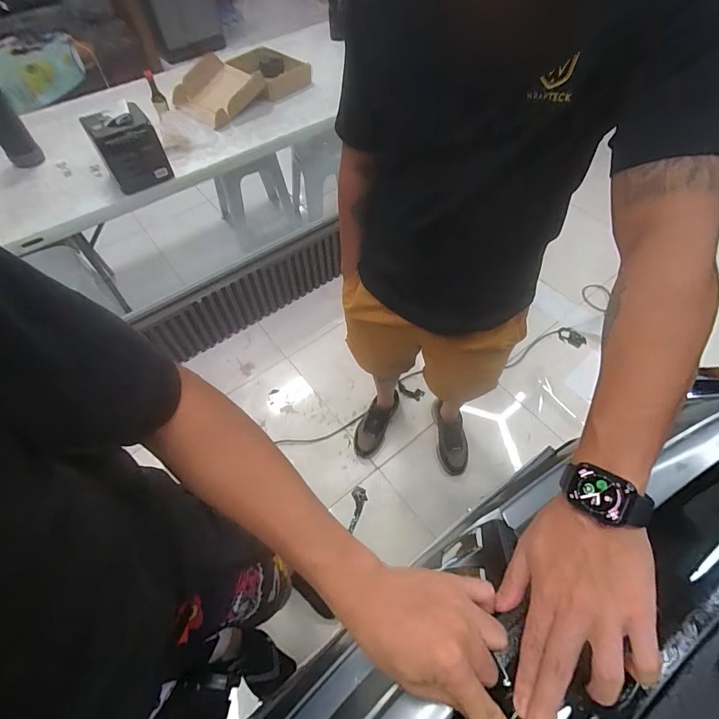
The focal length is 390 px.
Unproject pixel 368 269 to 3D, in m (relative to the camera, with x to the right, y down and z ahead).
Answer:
(0.018, -0.184, 0.795)

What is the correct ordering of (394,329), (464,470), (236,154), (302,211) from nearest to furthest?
(394,329) < (236,154) < (464,470) < (302,211)

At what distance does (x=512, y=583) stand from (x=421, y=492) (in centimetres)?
104.8

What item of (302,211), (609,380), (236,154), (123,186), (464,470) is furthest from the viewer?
(302,211)

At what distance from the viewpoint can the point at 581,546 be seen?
1.053ft

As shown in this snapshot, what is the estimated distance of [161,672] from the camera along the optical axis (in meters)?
0.44

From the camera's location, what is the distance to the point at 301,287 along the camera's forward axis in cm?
177.9

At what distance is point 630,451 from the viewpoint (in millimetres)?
333

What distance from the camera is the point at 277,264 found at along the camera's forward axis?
1543 millimetres

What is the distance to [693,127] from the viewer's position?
0.42 meters

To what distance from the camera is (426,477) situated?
1.40 meters

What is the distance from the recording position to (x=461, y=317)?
72.8 cm

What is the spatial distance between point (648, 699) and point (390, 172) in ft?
2.19

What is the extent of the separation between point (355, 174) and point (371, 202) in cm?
6.8

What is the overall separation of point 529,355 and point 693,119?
54.69 inches

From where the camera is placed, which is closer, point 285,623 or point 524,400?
point 285,623

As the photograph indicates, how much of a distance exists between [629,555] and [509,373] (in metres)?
1.45

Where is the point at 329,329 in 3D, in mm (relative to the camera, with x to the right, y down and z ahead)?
(-139, -141, 1786)

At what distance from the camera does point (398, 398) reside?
5.120 ft

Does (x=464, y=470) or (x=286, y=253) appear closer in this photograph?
(x=464, y=470)

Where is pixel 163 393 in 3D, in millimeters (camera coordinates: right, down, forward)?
(-163, 28, 325)

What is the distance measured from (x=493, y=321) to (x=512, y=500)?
0.33m

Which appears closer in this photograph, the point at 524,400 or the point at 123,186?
the point at 123,186
